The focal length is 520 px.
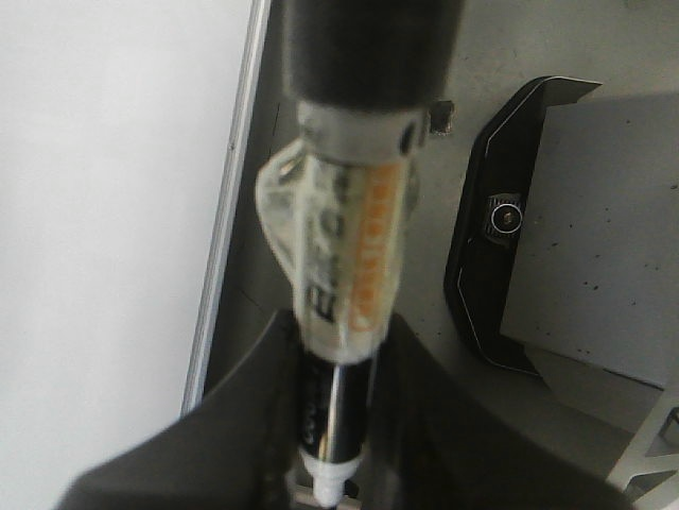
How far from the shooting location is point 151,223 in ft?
1.212

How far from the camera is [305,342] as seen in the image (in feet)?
0.346

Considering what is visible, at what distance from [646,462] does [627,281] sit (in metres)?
0.226

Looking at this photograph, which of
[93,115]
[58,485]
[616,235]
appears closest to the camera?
[93,115]

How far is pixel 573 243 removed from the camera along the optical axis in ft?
2.213

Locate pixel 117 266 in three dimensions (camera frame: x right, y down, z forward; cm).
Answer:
(-15.1, 2.4, 35.5)

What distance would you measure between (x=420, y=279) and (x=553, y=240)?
0.358 metres

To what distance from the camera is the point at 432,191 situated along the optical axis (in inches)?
40.99

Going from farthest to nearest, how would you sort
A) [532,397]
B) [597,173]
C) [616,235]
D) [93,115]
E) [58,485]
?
[532,397], [597,173], [616,235], [58,485], [93,115]

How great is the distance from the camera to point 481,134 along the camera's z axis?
100.5 cm

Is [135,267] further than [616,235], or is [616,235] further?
[616,235]

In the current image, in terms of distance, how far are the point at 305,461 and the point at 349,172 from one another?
0.077 m

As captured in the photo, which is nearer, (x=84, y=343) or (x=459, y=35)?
(x=84, y=343)

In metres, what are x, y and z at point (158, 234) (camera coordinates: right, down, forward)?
(-0.131, 0.002, 0.375)

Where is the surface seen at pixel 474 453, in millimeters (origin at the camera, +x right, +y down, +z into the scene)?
(18, 29, 69)

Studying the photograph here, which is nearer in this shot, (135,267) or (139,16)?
(139,16)

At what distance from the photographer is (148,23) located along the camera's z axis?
34.2cm

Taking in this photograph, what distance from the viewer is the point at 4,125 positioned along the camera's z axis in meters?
0.288

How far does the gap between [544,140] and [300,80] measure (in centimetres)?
82.0

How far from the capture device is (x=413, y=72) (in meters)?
0.065

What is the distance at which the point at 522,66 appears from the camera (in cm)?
100.8

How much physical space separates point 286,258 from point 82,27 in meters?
0.286

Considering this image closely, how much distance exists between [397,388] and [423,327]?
984 mm
